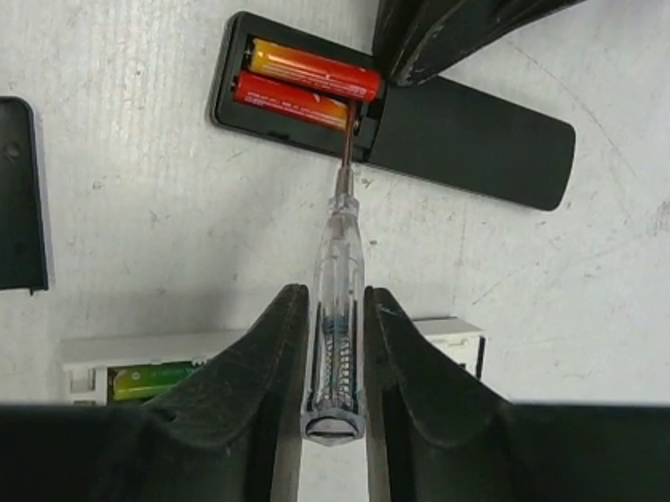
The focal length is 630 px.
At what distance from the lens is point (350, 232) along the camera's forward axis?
16.1 cm

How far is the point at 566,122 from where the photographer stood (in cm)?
27.1

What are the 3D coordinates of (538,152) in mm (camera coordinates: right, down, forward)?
(82, -40, 252)

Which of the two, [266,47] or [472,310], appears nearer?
[266,47]

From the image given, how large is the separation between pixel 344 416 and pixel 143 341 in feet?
0.348

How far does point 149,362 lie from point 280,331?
0.299 ft

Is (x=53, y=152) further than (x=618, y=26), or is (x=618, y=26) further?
(x=618, y=26)

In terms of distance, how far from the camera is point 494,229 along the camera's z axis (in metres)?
0.265

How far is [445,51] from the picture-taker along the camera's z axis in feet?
0.660

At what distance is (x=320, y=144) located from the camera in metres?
0.210

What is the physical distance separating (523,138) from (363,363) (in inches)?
6.15

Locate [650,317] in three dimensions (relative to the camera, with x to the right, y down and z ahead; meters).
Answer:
(0.162, 0.034, 0.321)

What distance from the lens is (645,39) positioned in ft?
0.927

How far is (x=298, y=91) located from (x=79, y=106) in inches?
2.64

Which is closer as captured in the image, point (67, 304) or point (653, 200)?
point (67, 304)

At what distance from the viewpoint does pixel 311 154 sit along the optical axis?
22.2 cm

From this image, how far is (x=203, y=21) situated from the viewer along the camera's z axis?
0.197 metres

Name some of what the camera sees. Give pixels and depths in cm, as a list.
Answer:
- green battery [149, 381]: 19.0 cm
- screwdriver [335, 267]: 14.9 cm
- red batteries [291, 98]: 20.2 cm
